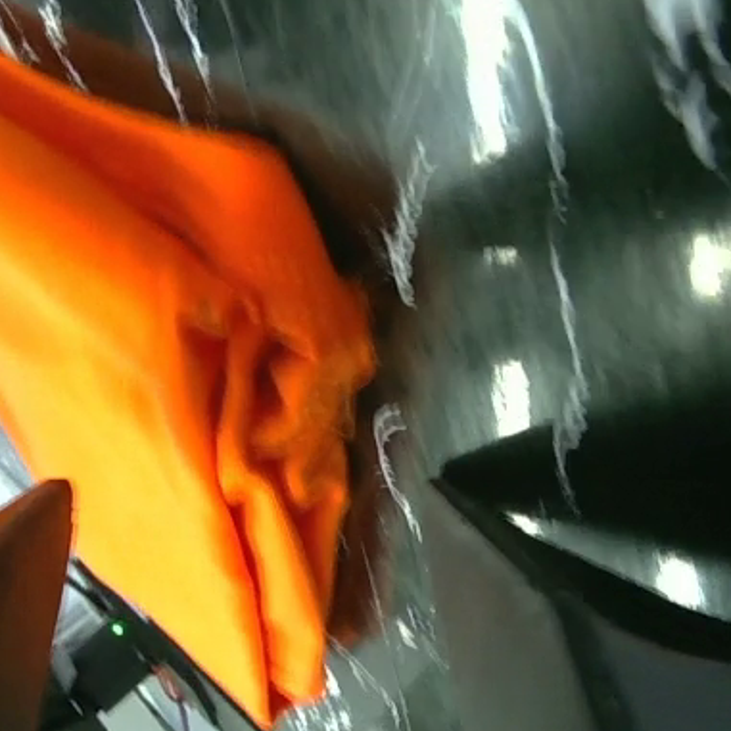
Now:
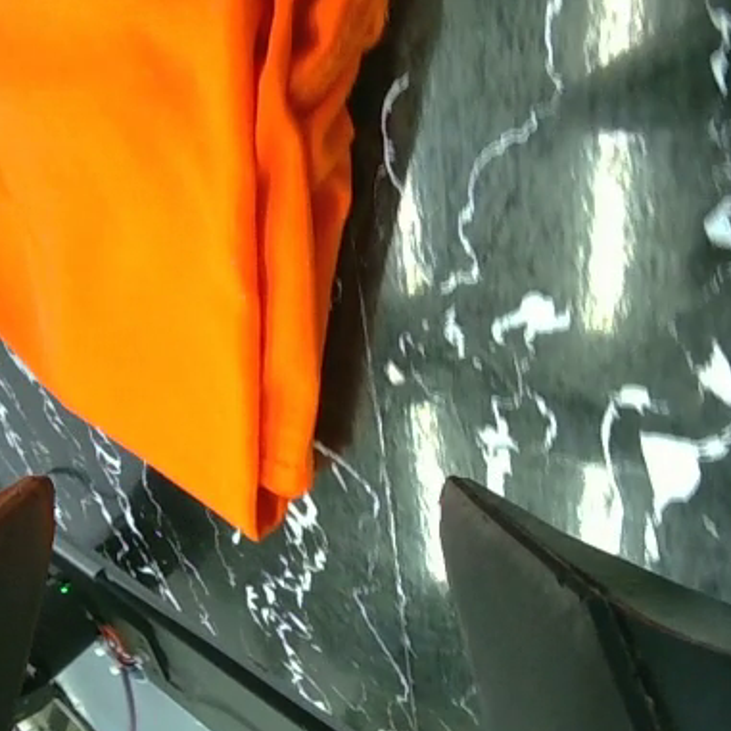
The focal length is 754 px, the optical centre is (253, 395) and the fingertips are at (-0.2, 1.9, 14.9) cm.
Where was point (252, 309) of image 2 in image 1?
[239, 588]
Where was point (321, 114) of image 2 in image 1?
[293, 461]
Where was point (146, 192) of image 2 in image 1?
[122, 466]
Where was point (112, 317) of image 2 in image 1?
[114, 527]
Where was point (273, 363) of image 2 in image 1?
[272, 613]
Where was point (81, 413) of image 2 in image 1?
[107, 582]
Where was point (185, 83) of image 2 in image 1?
[140, 410]
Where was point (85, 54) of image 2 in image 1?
[48, 337]
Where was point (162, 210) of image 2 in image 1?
[138, 485]
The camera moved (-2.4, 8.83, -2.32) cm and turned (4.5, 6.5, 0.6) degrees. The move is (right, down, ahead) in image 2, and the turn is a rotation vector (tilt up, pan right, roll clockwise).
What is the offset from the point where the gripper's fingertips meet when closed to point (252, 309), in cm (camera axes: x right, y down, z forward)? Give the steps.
In image 1: (239, 588)
Lens distortion: small
Without the rotation = (239, 588) rotated by (-4.5, -6.5, -0.6) degrees = (154, 655)
Shift in y = 655 - 309 = 346 px
Pixels from centre = 655 - 395 = 260 px
Depth = (focal length * move down - pixels from centre * move ahead) / shift = (754 * 8.83 - 260 * (-2.32)) / 346 = (6657.82 - (-603.2)) / 346 = 7261.02 / 346 = 21.0 cm
Right of the camera = (x - centre x) * depth / focal length = (252 - 253) * 21.0 / 754 = 0.0 cm
Down from the camera = (y - centre y) * depth / focal length = (309 - 395) * 21.0 / 754 = -2.4 cm
Offset = (right, down, depth) - fingertips = (0.0, -2.4, 21.0) - (-0.2, 1.9, 14.9) = (0.2, -4.3, 6.1) cm
Between the fingers? no
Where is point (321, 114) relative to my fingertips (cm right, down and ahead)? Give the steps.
In image 1: (293, 461)
Lens distortion: small
Without the rotation = (293, 461) rotated by (-4.5, -6.5, -0.6) degrees = (208, 521)
Shift in y = 521 - 114 = 407 px
Pixels from centre = 521 - 395 = 126 px
Depth = (focal length * move down - pixels from centre * move ahead) / shift = (754 * 8.83 - 126 * (-2.32)) / 407 = (6657.82 - (-292.32)) / 407 = 6950.14 / 407 = 17.1 cm
Right of the camera = (x - centre x) * depth / focal length = (321 - 253) * 17.1 / 754 = 1.5 cm
Down from the camera = (y - centre y) * depth / focal length = (114 - 395) * 17.1 / 754 = -6.4 cm
Offset = (right, down, depth) - fingertips = (1.5, -6.4, 17.1) - (-0.2, 1.9, 14.9) = (1.7, -8.3, 2.2) cm
Between the fingers? no
